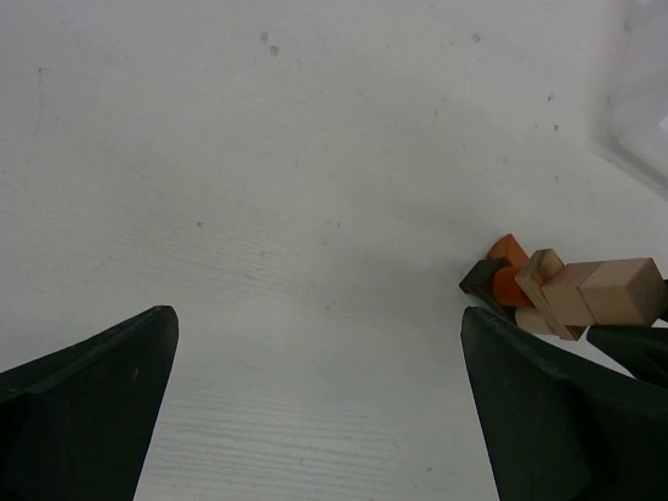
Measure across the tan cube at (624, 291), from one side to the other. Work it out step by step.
Real span ≈ 3.8 cm
Edge pixels: (624, 260), (624, 324)
Span in the image = 324 - 260 = 64 px
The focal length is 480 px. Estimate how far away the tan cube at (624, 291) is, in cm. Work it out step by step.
Depth = focal length × real span / span in the image = 480 × 3.8 / 64 = 28.5 cm
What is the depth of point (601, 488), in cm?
6.9
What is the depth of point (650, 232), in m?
0.474
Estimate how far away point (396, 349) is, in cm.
34.7
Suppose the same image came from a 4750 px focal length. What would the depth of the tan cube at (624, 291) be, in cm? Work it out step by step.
Depth = focal length × real span / span in the image = 4750 × 3.8 / 64 = 282.0 cm
